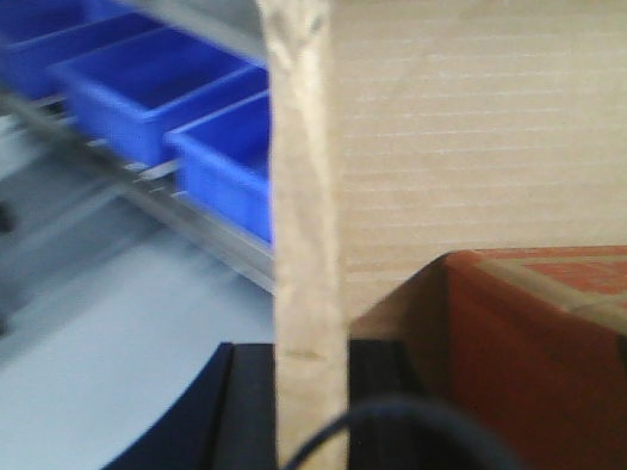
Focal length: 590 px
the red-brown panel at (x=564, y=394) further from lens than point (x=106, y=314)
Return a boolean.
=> false
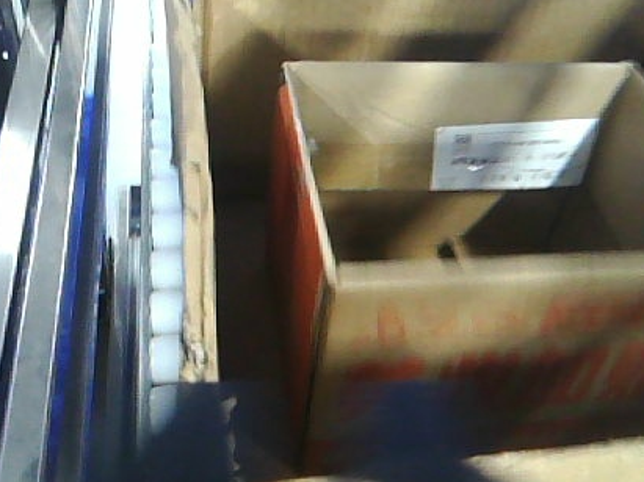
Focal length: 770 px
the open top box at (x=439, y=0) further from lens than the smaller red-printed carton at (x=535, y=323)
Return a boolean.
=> true
